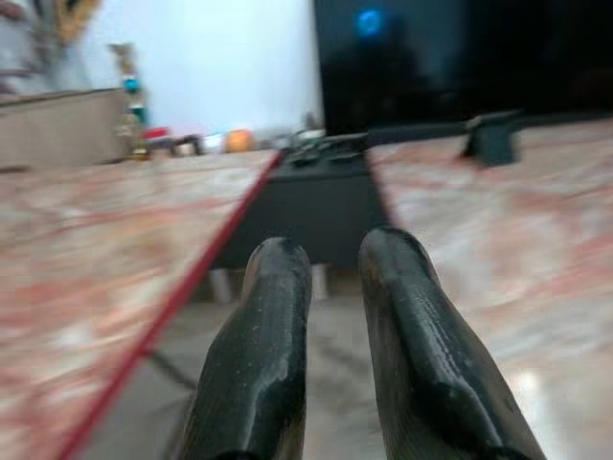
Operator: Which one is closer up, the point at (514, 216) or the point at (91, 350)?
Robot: The point at (91, 350).
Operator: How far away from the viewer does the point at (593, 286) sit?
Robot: 0.292 m.
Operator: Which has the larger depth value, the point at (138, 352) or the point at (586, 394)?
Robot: The point at (138, 352).
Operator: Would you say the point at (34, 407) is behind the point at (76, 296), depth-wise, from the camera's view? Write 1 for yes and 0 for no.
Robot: 0
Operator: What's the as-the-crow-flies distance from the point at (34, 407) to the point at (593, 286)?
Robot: 0.398 m.
